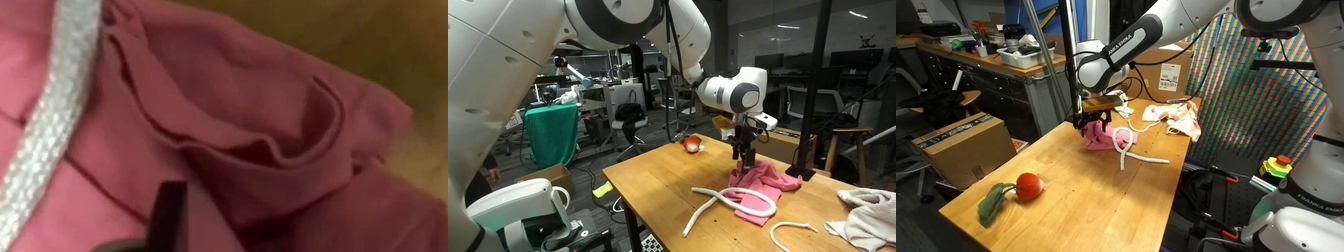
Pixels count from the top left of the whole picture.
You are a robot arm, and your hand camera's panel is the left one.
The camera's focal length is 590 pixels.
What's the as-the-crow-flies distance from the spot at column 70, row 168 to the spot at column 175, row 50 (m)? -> approximately 0.052 metres
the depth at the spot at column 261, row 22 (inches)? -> approximately 8.0 inches
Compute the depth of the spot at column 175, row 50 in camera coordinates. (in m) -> approximately 0.195 metres
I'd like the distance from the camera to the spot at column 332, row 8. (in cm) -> approximately 20.1 centimetres
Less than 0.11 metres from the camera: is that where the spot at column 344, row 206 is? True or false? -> false
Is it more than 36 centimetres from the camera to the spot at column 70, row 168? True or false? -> false
